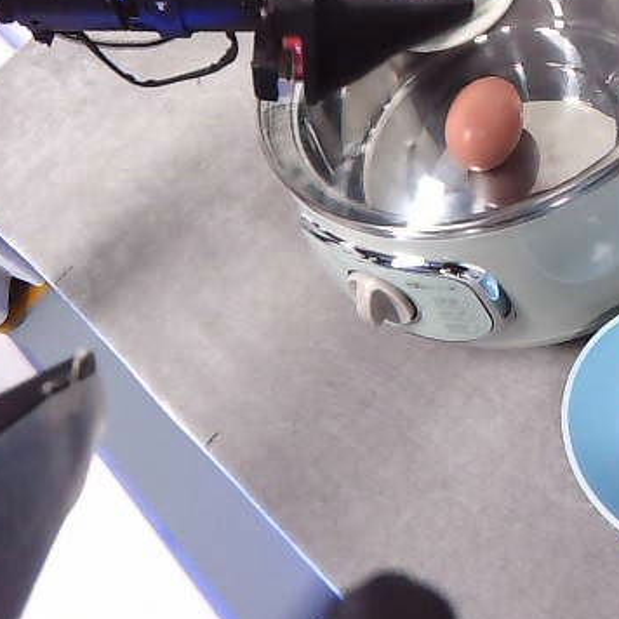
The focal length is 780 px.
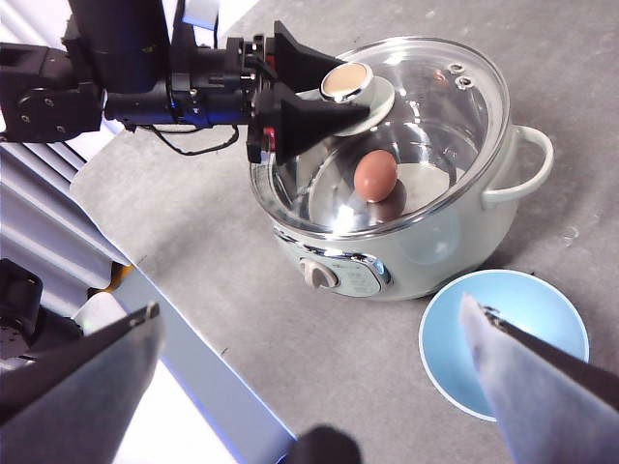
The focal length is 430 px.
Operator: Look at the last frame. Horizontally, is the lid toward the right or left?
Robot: right
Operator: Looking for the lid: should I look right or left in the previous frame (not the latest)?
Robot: right
